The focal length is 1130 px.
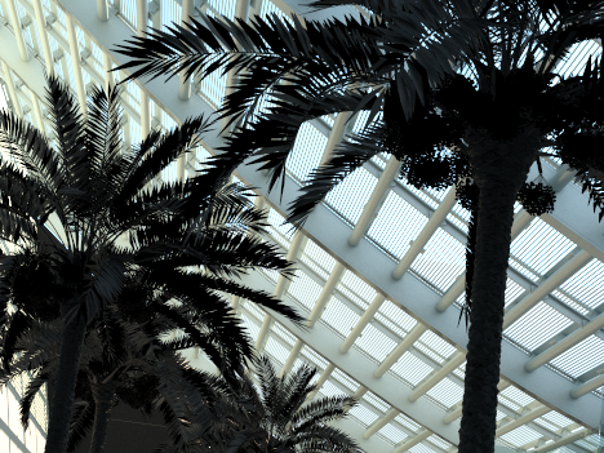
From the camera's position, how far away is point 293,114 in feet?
22.3

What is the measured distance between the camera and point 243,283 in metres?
25.8

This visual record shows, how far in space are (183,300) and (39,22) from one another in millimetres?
12288

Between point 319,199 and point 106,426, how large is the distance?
973cm

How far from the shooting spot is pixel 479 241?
307 inches

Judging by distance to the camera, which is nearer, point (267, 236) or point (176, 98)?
point (176, 98)

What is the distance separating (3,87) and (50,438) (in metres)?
21.1

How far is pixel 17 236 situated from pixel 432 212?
6.72m

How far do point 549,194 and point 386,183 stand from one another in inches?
340

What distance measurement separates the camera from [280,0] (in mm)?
14419

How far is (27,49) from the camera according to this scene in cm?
2652

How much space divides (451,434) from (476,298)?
59.9ft

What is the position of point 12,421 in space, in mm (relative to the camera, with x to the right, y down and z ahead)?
(-6715, 4568, 26731)

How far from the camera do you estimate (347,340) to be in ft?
80.5

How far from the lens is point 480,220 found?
7.84m

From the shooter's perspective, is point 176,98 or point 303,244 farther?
point 303,244

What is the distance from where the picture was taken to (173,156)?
14084 mm

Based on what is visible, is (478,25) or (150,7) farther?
(150,7)

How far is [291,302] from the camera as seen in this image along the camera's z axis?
2580 centimetres

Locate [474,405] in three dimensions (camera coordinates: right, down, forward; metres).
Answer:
(1.14, 1.18, 7.33)

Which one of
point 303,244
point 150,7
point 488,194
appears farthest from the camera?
point 303,244

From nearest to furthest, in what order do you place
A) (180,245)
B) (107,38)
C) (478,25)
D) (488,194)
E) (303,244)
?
(478,25), (488,194), (180,245), (107,38), (303,244)

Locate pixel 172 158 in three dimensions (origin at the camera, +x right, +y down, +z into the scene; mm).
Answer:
(-1530, -782, 14067)
